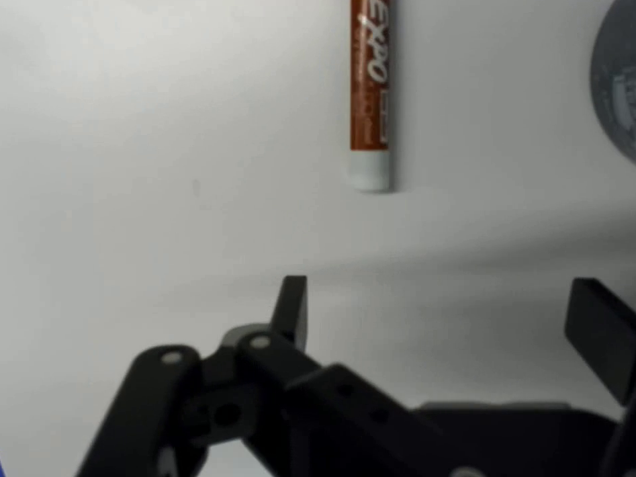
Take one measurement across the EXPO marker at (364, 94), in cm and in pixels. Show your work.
True span ~ 1.6 cm
Edge pixels: (350, 94), (388, 94)
Span in pixels = 388 - 350 = 38 px
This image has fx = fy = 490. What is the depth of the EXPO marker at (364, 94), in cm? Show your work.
Depth = focal length * true span / span in pixels = 490 * 1.6 / 38 = 20.6 cm
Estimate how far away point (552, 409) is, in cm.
9.6
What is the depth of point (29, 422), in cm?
28.9
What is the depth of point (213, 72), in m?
0.224
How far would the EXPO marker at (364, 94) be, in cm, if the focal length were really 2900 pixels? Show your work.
Depth = focal length * true span / span in pixels = 2900 * 1.6 / 38 = 122.1 cm
